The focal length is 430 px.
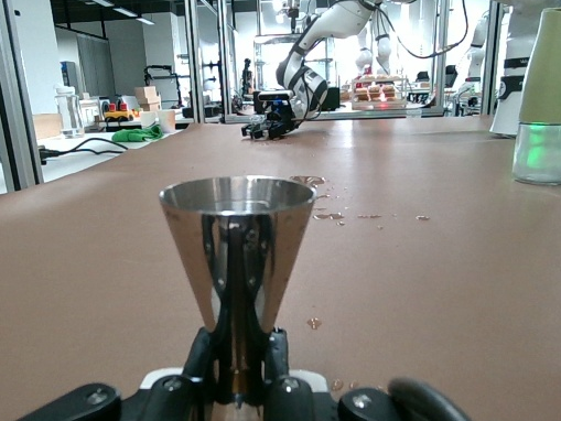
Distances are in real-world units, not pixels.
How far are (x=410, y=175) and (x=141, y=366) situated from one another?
1.811 ft

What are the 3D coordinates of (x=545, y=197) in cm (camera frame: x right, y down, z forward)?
(32.8, -1.6, 53.6)

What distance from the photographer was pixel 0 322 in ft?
0.940

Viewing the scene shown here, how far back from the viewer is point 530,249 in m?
0.382

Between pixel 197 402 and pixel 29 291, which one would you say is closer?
pixel 197 402

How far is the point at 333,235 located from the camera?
1.426ft

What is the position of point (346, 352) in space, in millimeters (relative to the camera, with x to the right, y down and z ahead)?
(37, 81, 245)

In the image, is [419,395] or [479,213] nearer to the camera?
[419,395]

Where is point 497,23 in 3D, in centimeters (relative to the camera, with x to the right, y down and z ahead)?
(81.4, -70.1, 160.8)

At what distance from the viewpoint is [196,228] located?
4.67 inches

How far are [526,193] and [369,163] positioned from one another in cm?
29.7

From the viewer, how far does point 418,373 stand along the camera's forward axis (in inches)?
8.90

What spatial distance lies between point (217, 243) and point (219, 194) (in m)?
0.034

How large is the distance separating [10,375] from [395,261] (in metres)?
0.285

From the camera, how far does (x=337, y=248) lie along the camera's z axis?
1.314 ft

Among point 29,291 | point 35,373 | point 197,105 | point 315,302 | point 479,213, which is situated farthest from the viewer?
point 197,105

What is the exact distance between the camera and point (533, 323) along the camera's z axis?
26.7cm

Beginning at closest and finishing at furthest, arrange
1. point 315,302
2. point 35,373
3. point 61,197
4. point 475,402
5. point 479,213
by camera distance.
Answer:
point 475,402
point 35,373
point 315,302
point 479,213
point 61,197

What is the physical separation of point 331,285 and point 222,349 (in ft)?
0.644

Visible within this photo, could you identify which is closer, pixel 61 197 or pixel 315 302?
pixel 315 302

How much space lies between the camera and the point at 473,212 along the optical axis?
1.615ft

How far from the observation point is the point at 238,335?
13.3 centimetres
